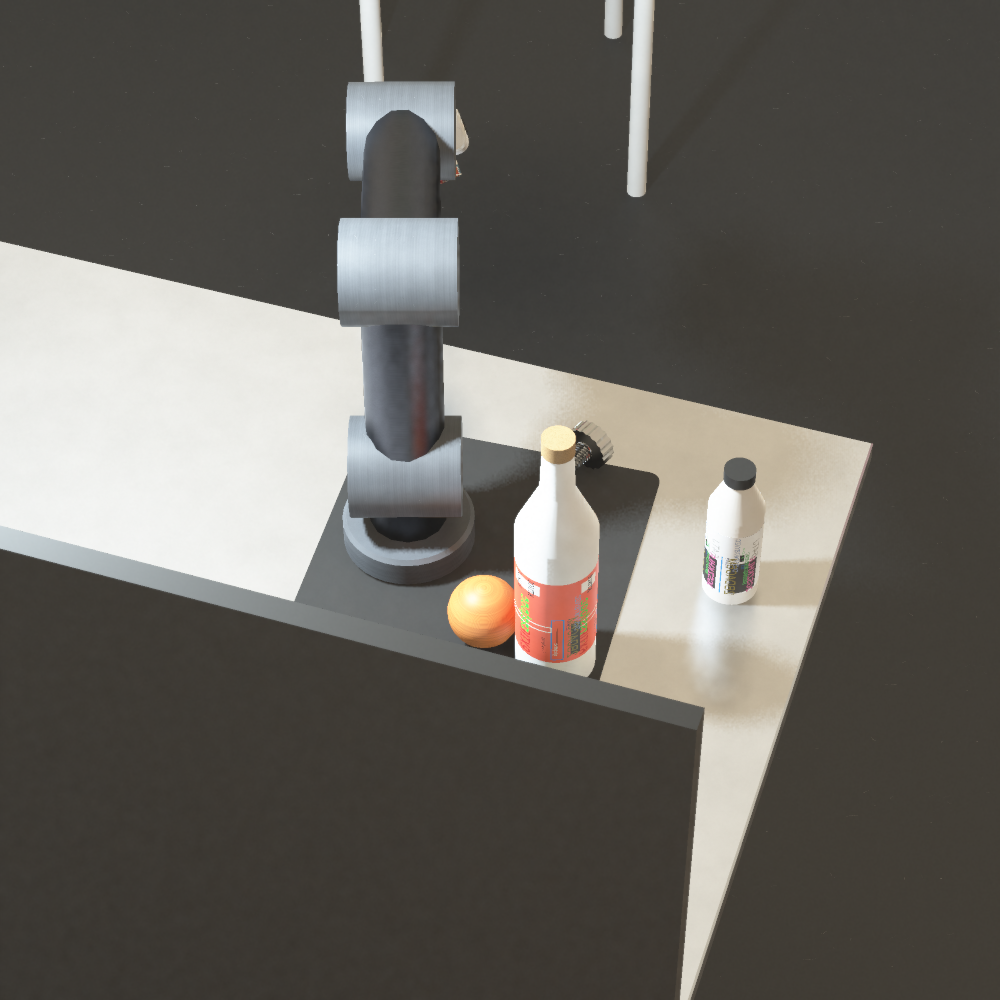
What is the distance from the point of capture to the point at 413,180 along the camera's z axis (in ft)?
7.902

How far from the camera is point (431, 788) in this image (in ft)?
6.141

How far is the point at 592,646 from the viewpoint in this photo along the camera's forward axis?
2.386m

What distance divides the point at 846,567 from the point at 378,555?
3.333ft

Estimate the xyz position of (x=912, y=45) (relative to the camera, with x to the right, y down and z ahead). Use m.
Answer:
(0.650, -0.716, 4.038)

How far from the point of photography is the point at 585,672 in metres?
2.400

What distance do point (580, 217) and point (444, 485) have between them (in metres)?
1.431

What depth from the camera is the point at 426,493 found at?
241.2 cm

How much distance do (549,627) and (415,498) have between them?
7.50 inches

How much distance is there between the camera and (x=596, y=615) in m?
2.369

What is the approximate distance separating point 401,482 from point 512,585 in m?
0.164

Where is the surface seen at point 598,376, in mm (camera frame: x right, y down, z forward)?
(136, -171, 3548)

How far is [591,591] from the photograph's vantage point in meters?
2.320

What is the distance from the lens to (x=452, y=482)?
2406 millimetres

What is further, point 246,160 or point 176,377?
point 246,160

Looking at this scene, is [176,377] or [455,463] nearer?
[455,463]

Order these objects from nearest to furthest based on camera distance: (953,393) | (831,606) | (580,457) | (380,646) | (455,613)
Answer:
(380,646) < (455,613) < (580,457) < (831,606) < (953,393)
